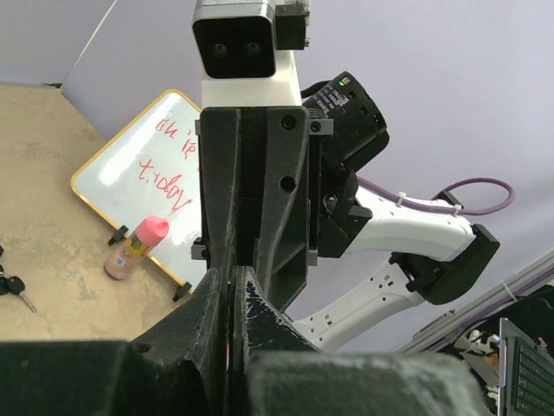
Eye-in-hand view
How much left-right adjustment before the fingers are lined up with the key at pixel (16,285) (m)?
0.292 metres left
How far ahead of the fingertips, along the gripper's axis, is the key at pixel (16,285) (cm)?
16.5 centimetres
